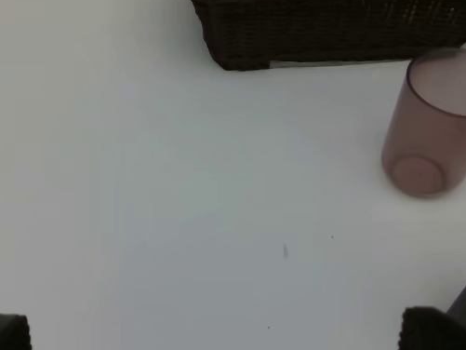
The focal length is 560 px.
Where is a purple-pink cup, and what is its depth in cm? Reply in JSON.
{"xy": [437, 121], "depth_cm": 39.1}
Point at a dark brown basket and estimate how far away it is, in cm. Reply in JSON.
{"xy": [333, 20], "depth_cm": 50.5}
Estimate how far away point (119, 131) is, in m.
0.519
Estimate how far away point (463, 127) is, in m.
0.385
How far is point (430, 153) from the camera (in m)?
0.416
